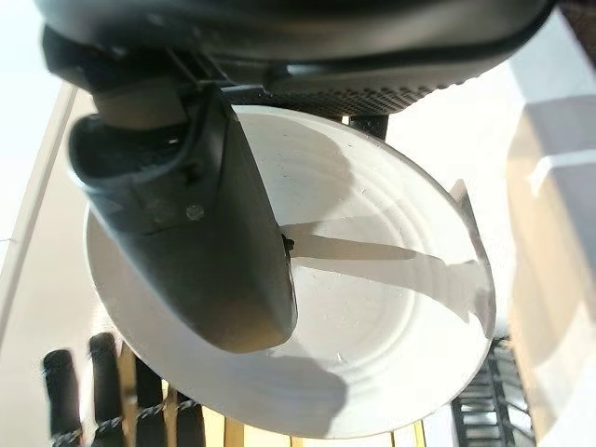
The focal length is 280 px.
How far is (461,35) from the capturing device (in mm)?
45

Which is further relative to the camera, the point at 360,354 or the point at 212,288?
the point at 360,354

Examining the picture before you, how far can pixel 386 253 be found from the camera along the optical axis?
0.12 meters

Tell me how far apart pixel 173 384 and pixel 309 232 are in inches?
4.43

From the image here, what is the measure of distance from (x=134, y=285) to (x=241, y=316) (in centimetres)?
9.3

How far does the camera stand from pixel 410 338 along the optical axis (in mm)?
127

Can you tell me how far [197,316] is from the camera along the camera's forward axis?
2.72 inches

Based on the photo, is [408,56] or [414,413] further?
[414,413]

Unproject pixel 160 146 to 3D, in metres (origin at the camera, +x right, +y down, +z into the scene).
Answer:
(-0.023, -0.014, 0.047)

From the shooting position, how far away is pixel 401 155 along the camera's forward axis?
0.08 metres

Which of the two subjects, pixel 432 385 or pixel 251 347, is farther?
pixel 432 385

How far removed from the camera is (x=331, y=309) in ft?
0.44

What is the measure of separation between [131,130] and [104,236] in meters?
0.10

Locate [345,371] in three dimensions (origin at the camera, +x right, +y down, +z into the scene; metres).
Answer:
(0.025, 0.072, 0.147)

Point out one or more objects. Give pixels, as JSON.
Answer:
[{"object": "plate", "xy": [391, 308]}]

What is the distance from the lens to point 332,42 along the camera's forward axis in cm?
4.5

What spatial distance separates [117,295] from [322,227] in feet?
0.34

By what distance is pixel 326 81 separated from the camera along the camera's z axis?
5.2 cm
